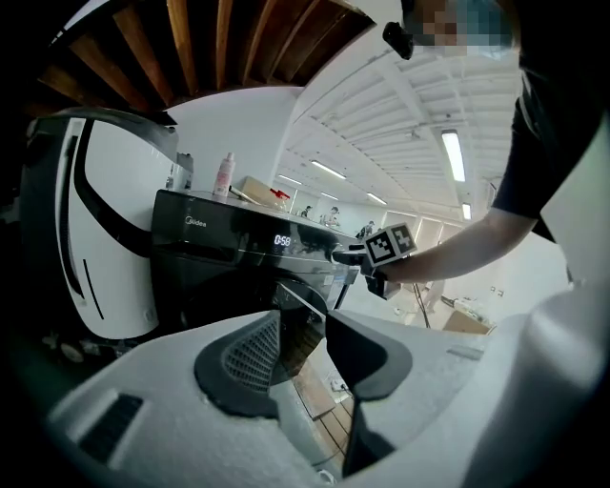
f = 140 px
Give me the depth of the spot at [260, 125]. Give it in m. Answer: The camera is 1.375 m from the spot at [260, 125].
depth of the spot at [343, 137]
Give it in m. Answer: Approximately 2.502 m.
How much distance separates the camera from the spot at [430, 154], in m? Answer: Maybe 1.850 m.
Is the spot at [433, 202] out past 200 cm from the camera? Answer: Yes
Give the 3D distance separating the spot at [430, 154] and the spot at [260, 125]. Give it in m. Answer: 2.772 m
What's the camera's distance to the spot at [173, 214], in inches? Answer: Close to 9.2 in.
